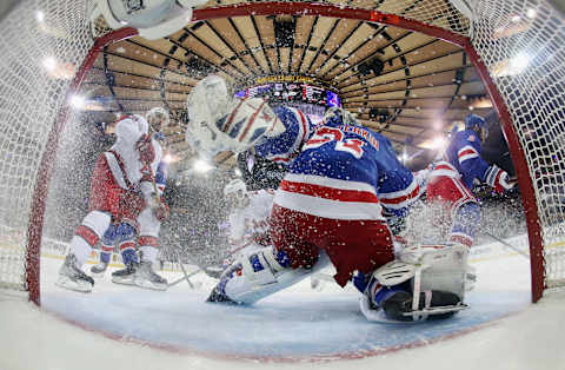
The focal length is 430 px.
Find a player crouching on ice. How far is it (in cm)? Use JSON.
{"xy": [323, 205], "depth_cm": 167.1}
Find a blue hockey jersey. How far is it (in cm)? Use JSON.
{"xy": [341, 172], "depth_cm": 167.1}
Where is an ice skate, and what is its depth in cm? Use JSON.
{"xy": [424, 308], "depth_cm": 162.5}
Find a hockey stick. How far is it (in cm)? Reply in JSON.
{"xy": [507, 245], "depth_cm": 410.9}
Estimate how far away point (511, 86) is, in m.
2.003
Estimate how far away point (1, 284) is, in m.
1.613
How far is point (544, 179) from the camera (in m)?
1.866
